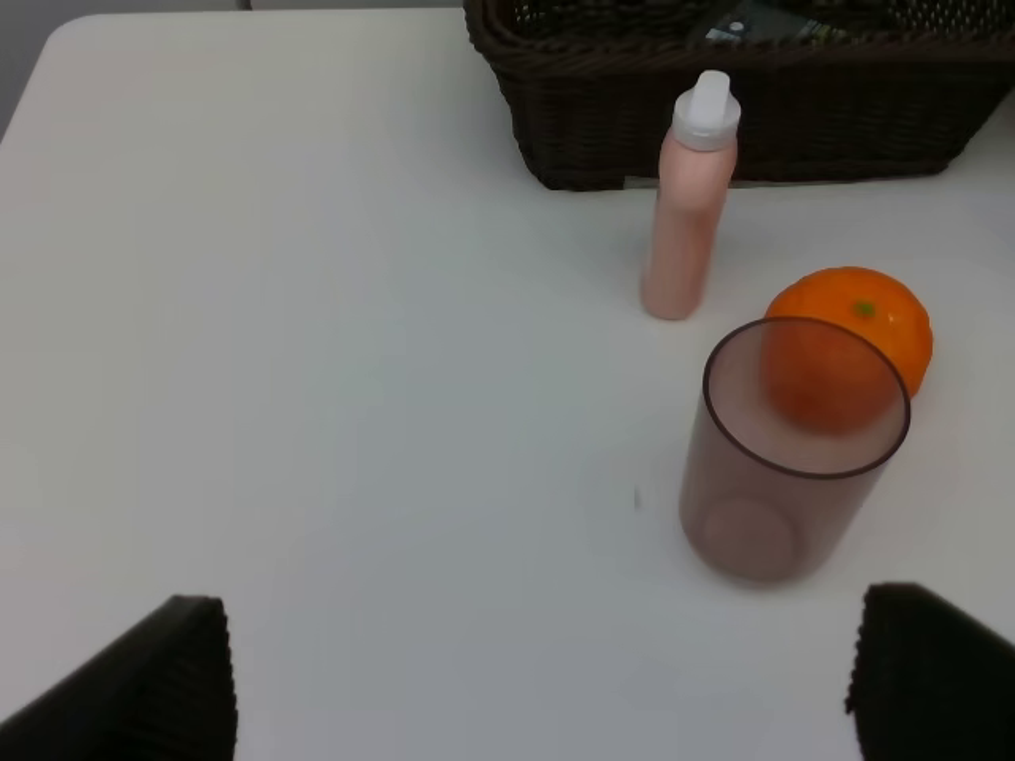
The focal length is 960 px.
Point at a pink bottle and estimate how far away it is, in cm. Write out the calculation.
Location: (692, 221)
Endpoints: (657, 318), (719, 71)
Span in the image = √((719 − 657)² + (318 − 71)²) = 255 px
True span ≈ 12.6 cm
Depth = focal length × true span / span in the image = 960 × 12.6 / 255 = 47.4 cm
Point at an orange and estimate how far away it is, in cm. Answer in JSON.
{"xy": [873, 316], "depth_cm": 41.8}
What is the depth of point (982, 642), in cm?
9.5
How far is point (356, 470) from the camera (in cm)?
43.6
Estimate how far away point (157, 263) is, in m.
0.507
